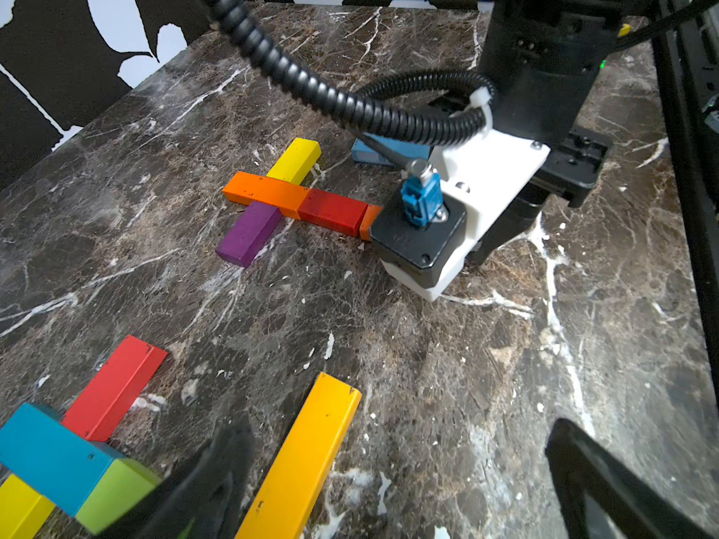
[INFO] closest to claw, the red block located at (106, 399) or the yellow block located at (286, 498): yellow block
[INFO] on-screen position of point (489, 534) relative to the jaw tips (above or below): below
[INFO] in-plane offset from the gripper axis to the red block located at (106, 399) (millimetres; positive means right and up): [-194, -82]
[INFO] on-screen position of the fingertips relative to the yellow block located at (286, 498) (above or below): above
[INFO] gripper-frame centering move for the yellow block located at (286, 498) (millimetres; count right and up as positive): [-59, -96]
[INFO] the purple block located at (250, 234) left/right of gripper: left
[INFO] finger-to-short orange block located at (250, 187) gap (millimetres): 278
